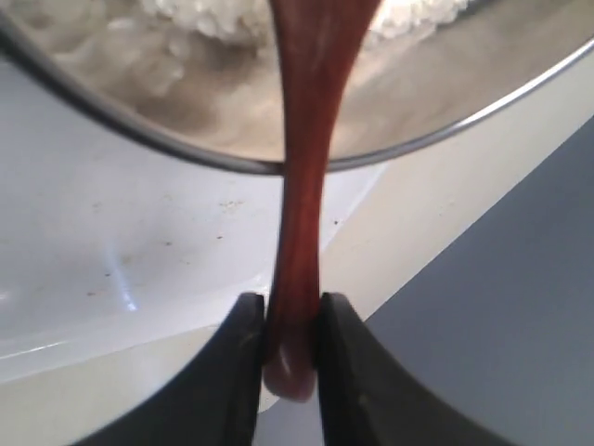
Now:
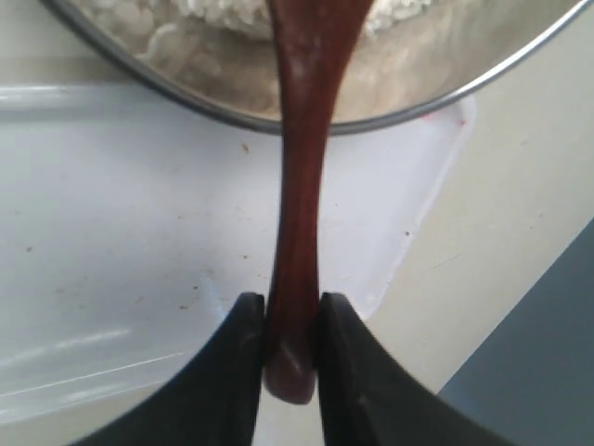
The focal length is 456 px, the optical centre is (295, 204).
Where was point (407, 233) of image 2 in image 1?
[336, 222]
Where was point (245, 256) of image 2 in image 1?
[168, 243]
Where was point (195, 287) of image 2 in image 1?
[107, 275]
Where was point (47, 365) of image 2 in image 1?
out of view
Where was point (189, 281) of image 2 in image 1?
[102, 268]
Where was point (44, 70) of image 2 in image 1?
out of view
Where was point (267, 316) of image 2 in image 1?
on the gripper
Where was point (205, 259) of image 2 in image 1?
[123, 246]
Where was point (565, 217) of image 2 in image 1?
[470, 207]
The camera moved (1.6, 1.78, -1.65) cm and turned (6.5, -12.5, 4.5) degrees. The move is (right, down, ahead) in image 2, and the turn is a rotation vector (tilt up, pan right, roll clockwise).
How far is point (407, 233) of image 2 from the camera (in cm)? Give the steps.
Same point in image 1: (336, 222)
Lens distortion: small
Corrected for the turn = (336, 222) rotated by (-6.5, 12.5, -4.5) degrees = (445, 269)
Shift in x = 445 - 407 = 38 px
Pixels from centre = 445 - 295 = 150 px
Depth = (focal length * move right - pixels from centre * move ahead) / shift = (456 * 1.6 - 150 * (-1.65)) / 38 = (729.6 - (-247.5)) / 38 = 977.1 / 38 = 25.7 cm
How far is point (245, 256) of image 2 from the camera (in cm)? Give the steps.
Same point in image 1: (168, 243)
Lens distortion: small
Corrected for the turn = (168, 243) rotated by (-6.5, 12.5, -4.5) degrees = (275, 300)
Shift in y = 300 - 256 = 44 px
Pixels from centre = 300 - 204 = 96 px
Depth = (focal length * move down - pixels from centre * move ahead) / shift = (456 * 1.78 - 96 * (-1.65)) / 44 = (811.68 - (-158.4)) / 44 = 970.08 / 44 = 22.0 cm
